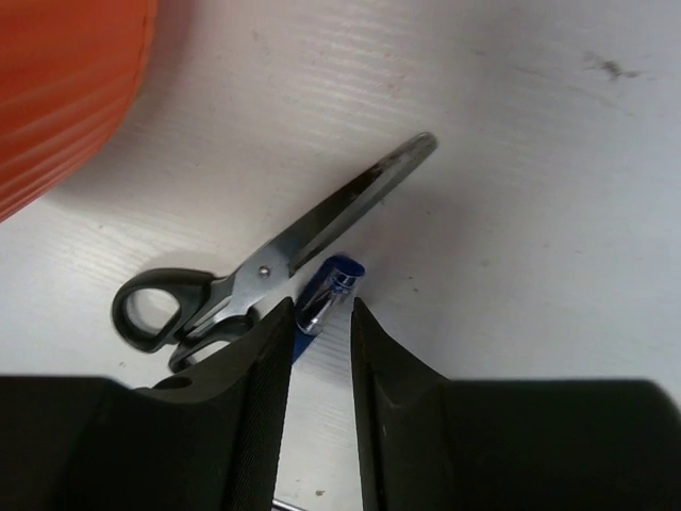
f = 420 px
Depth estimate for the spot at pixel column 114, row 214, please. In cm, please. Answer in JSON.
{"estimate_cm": 15.1}
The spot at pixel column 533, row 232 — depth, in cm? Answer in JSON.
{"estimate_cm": 11.3}
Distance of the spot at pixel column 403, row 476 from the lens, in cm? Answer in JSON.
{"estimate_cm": 5.4}
